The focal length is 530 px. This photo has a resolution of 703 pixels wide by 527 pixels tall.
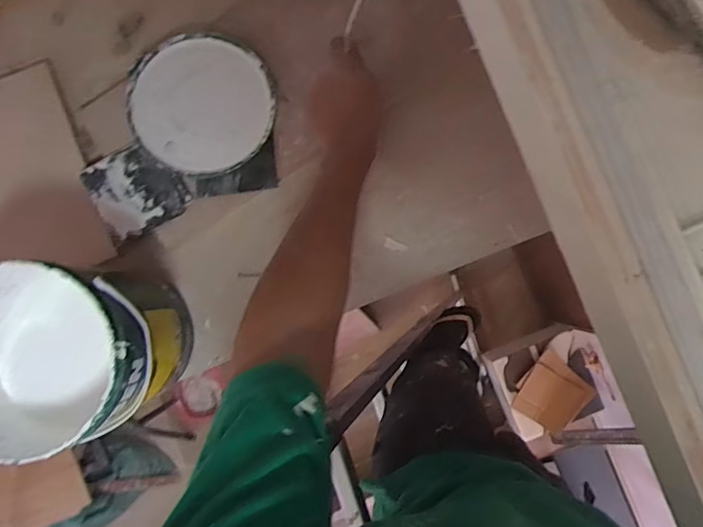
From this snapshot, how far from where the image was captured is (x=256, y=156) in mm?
625

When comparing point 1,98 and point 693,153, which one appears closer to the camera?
point 693,153

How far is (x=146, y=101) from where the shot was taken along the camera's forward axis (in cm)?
59.5

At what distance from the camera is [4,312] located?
1.553 ft

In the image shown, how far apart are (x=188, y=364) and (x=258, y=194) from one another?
20.9 cm

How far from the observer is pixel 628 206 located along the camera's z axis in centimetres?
40.1

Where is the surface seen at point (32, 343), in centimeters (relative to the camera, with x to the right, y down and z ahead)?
(-28.5, 7.2, 50.0)

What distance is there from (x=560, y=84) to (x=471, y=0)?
0.116m

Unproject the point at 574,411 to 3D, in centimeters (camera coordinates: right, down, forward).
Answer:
(81.4, 54.1, 189.4)

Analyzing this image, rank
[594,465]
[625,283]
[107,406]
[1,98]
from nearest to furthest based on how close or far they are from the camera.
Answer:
[625,283], [107,406], [1,98], [594,465]

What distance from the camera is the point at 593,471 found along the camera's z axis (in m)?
1.844

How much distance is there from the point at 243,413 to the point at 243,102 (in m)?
0.413

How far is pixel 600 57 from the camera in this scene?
0.433 metres

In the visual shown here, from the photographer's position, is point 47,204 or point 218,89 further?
point 47,204

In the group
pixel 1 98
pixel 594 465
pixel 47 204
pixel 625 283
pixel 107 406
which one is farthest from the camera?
pixel 594 465

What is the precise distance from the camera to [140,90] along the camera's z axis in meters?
0.597

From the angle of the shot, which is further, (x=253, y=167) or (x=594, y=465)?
(x=594, y=465)

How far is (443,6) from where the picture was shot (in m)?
0.625

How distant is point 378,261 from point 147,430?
4.609 ft

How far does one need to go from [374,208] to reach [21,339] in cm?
37.8

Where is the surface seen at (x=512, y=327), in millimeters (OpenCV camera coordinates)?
(740, 294, 2391)

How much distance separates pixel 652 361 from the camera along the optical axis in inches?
15.79

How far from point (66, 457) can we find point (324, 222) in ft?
4.002
